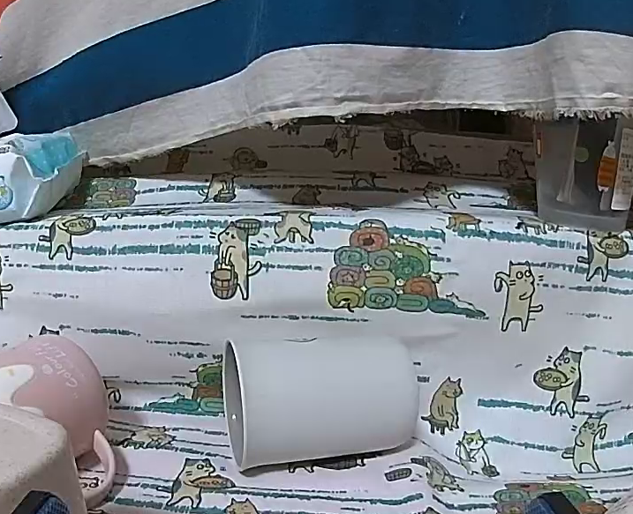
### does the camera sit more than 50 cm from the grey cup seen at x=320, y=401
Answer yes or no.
no

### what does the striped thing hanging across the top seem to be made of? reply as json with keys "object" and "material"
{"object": "striped cloth", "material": "woven fabric"}

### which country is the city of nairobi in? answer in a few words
it's in kenya

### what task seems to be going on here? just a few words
maybe picking up or tidying cups

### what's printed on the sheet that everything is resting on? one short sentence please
it has little cartoon cats, piles of colourful rolls and teal streaky lines on a white background.

